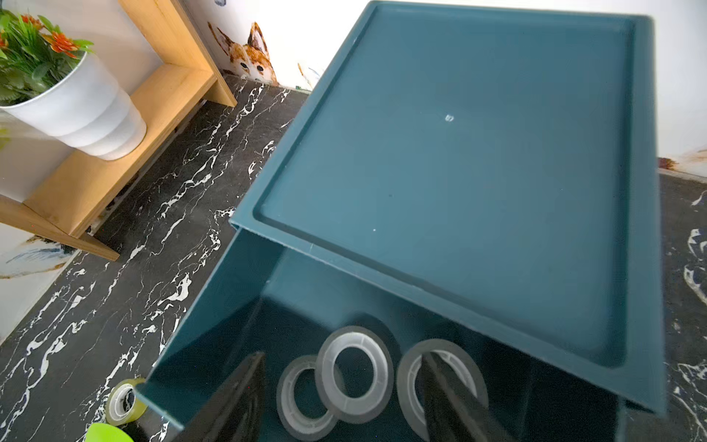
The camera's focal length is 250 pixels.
**Question:** Depth check: is the surface at 176,35 in front of the surface at 433,158 from the camera's point of view? Return a boolean.
**Answer:** false

**Question:** How much more distant than the surface at 557,25 is the surface at 129,200? Give it in centimeters.
**Answer:** ~31.3 cm

**Question:** I need to know which of the surface at 153,58 and the surface at 282,236 is farther from the camera.
**Answer:** the surface at 153,58

**Question:** Straight-line distance, the surface at 129,200 to the surface at 557,25? Give it in centimeters.
**Answer:** ~63.4 cm

